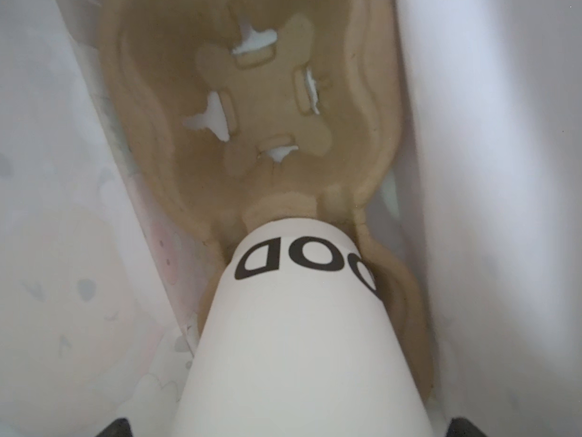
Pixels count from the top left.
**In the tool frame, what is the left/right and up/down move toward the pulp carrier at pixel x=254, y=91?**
Left 1.3cm and up 8.4cm

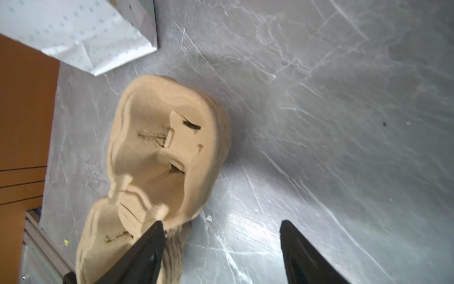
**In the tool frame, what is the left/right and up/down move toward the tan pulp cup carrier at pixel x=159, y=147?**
Left 6.5cm and up 0.0cm

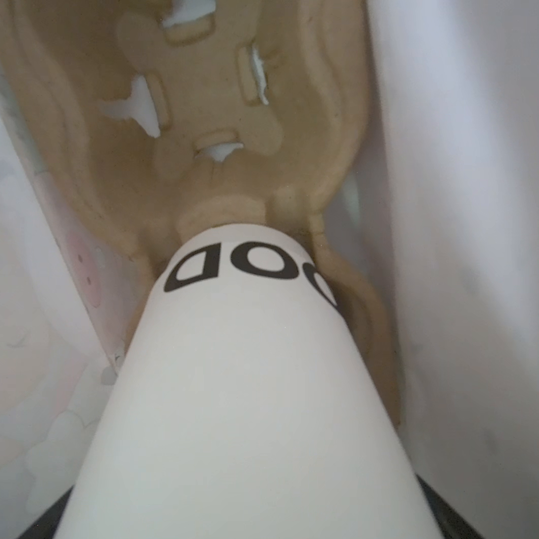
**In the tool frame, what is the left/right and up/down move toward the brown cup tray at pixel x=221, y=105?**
Left 0.8cm and up 8.9cm

